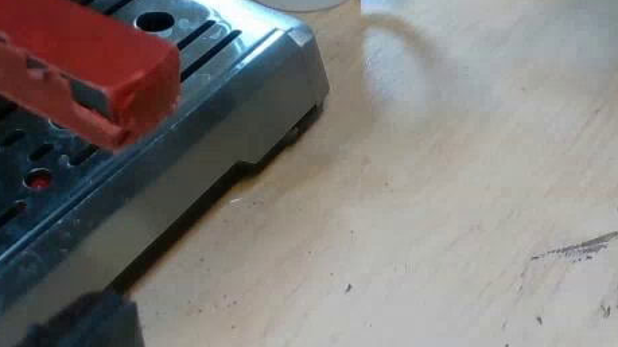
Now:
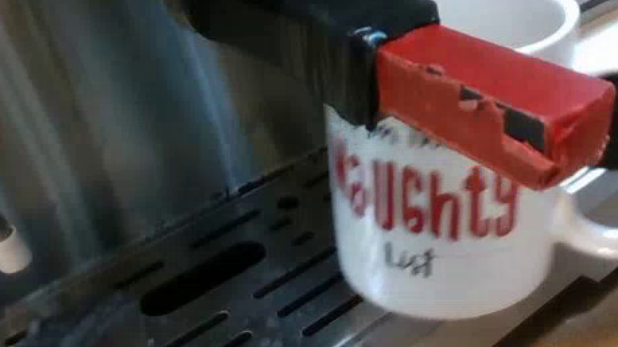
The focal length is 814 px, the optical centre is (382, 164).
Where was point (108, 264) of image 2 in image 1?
out of view
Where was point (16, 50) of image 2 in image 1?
out of view
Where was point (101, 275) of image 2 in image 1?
out of view
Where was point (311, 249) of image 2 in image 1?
out of view
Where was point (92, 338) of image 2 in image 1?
on the gripper
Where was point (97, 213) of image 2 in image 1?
out of view
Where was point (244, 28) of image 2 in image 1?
out of view
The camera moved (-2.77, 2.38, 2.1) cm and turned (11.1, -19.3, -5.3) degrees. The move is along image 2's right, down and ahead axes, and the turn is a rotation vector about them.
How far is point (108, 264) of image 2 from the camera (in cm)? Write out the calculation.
In image 1: out of view, so can't triangulate
Estimated depth ≈ 34.5 cm
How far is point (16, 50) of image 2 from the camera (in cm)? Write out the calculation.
In image 1: out of view, so can't triangulate
Estimated depth ≈ 29.1 cm
